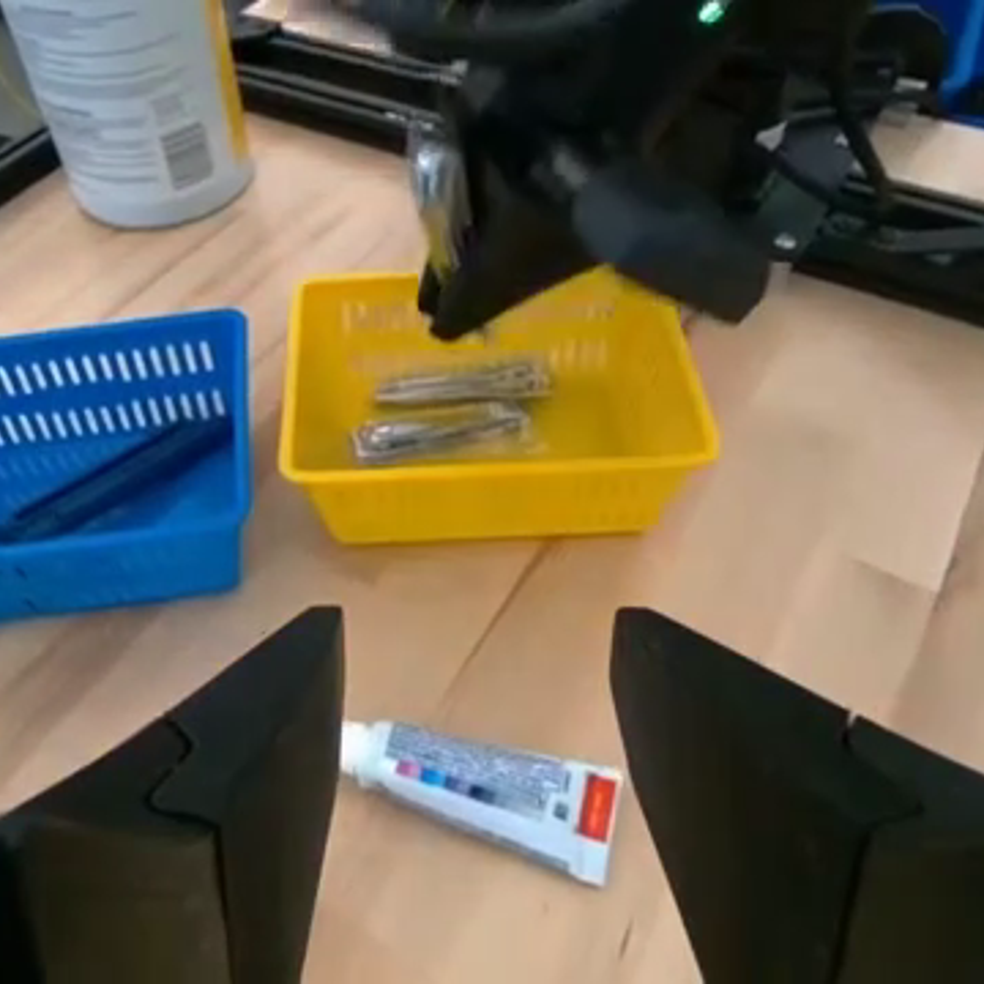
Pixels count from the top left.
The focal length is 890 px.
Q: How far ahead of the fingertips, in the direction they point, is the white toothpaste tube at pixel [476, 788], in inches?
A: 5.1
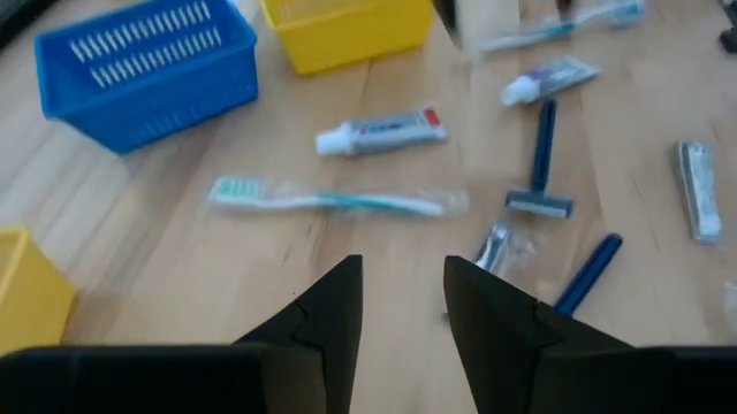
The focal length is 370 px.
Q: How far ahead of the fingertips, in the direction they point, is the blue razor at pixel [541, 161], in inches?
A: 6.7
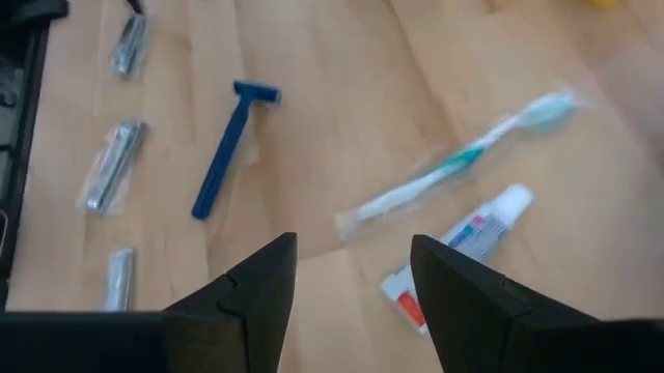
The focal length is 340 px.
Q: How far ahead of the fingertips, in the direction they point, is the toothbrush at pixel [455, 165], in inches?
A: 4.6
